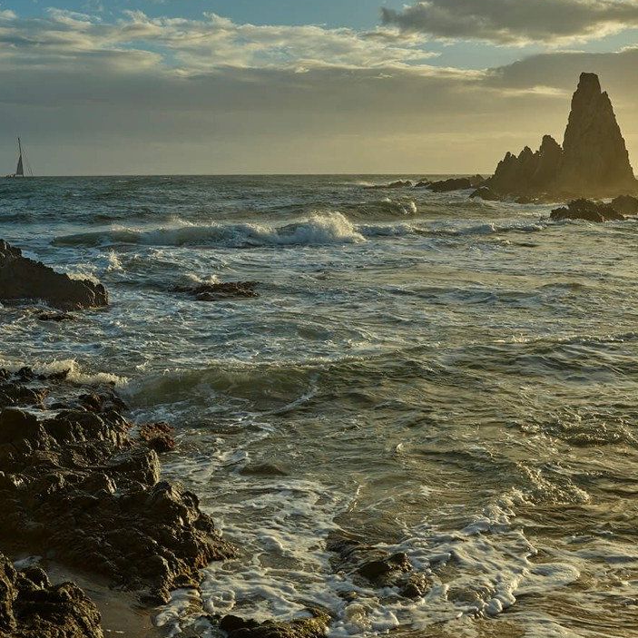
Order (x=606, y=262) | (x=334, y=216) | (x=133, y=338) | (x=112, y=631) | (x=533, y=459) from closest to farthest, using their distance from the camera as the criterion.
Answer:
(x=112, y=631)
(x=533, y=459)
(x=133, y=338)
(x=606, y=262)
(x=334, y=216)

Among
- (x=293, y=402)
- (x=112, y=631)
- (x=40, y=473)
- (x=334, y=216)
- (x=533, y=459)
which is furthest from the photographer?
(x=334, y=216)

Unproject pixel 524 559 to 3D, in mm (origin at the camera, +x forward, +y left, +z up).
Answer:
(6878, -1577, -1851)

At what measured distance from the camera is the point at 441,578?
650 cm

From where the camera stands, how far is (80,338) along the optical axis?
51.4 feet

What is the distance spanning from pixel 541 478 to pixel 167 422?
14.5 ft

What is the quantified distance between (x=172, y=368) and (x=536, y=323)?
7.66 metres

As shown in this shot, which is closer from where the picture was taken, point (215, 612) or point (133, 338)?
point (215, 612)

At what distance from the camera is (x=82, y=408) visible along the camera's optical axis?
1064cm

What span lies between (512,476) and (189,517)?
3353 millimetres

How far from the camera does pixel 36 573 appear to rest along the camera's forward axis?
5.46 metres

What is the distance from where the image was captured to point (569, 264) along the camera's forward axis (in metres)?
28.3

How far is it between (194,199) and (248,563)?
2209 inches

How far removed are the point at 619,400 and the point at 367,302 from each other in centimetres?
915

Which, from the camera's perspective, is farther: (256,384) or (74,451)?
(256,384)

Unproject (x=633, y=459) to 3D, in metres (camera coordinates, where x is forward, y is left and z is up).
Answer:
(9.27, -3.24, -1.45)

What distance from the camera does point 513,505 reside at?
7980 mm

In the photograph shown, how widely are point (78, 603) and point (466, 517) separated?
379cm

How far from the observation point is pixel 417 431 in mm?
10200

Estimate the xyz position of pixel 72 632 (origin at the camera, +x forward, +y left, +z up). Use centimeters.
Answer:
(457, 127, -161)

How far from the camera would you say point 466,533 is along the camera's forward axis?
7.34 m

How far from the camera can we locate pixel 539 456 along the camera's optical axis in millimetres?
9281

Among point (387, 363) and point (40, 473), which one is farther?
point (387, 363)
